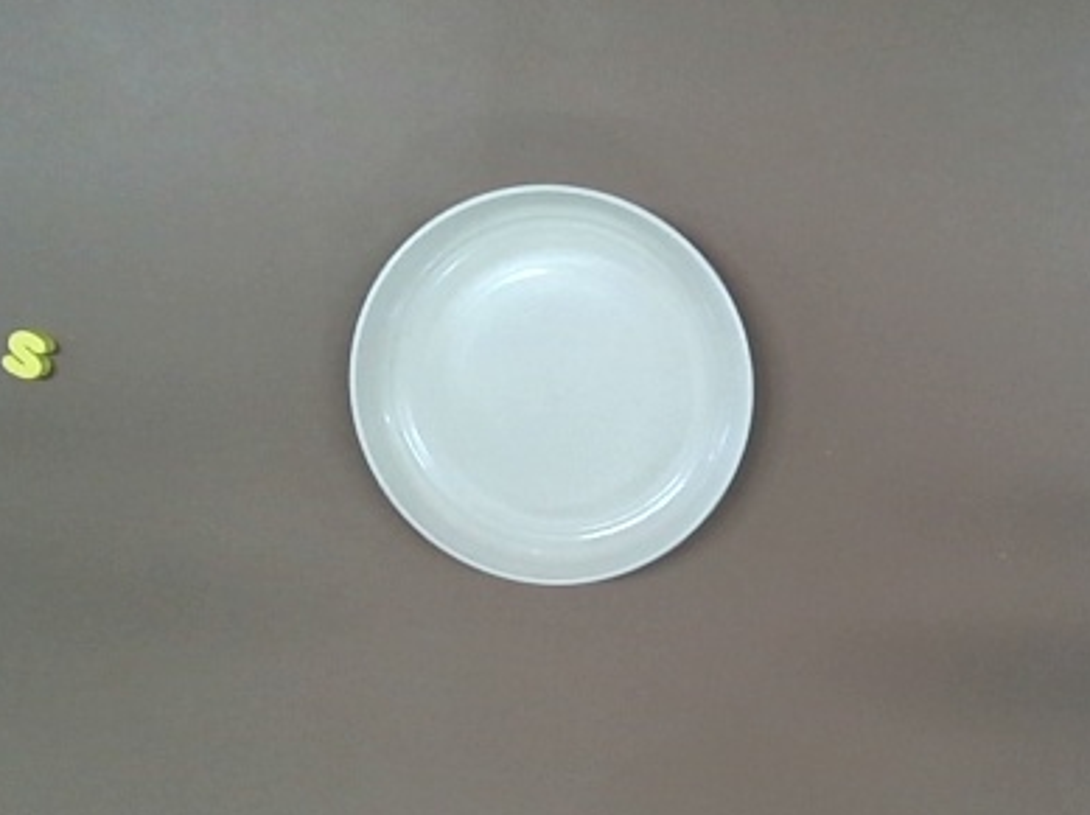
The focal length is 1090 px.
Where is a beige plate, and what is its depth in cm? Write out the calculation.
Pixel: (553, 387)
Edges: (348, 385), (755, 385)
Apparent size = 755 − 348 = 407 px
Real size ≈ 20.1 cm
Depth = focal length × real size ÷ apparent size = 1090 × 20.1 ÷ 407 = 53.8 cm
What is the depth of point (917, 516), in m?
0.569
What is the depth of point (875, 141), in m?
0.527
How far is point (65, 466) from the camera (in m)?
0.571
